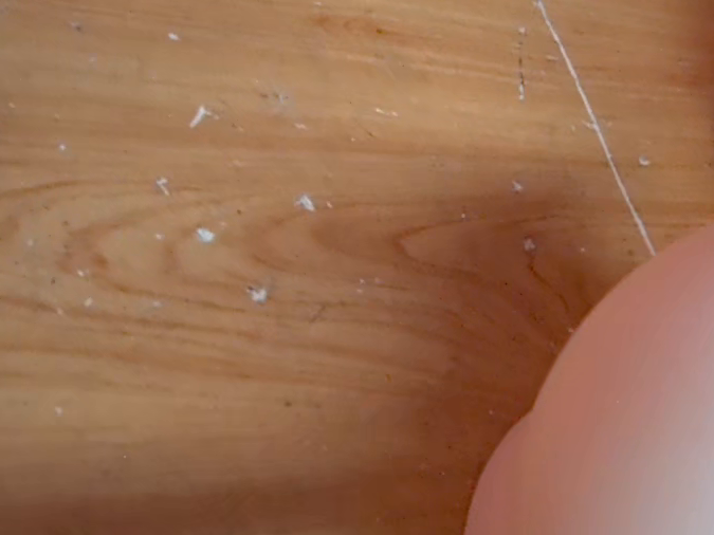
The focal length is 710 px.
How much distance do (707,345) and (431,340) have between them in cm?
9.3

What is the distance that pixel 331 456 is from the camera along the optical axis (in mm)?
160

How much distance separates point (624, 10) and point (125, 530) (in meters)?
0.237

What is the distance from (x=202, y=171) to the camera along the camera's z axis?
0.185 m

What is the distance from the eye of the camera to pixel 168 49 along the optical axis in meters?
0.199

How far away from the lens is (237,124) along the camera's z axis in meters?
0.194

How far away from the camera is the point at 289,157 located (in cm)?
19.4

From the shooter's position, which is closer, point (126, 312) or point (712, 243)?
point (712, 243)

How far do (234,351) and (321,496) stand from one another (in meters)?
0.036

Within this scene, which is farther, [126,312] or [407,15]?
[407,15]

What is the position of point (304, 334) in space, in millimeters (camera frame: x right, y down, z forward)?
(-11, 16, 172)

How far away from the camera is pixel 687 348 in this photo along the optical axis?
94mm

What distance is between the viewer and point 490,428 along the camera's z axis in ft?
0.567

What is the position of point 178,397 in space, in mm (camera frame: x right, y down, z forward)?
(-36, 27, 157)

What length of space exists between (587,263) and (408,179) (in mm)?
58

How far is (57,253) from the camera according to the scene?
165mm

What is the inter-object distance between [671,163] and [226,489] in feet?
0.589

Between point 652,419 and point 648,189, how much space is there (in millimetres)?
154

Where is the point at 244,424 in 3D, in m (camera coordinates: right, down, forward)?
(-0.023, 0.033, 0.158)

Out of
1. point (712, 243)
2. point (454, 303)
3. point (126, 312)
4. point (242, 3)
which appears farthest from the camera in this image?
point (242, 3)

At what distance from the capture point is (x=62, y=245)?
6.56 inches

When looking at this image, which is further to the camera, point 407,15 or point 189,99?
point 407,15

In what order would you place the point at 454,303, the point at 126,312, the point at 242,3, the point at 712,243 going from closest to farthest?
the point at 712,243, the point at 126,312, the point at 454,303, the point at 242,3
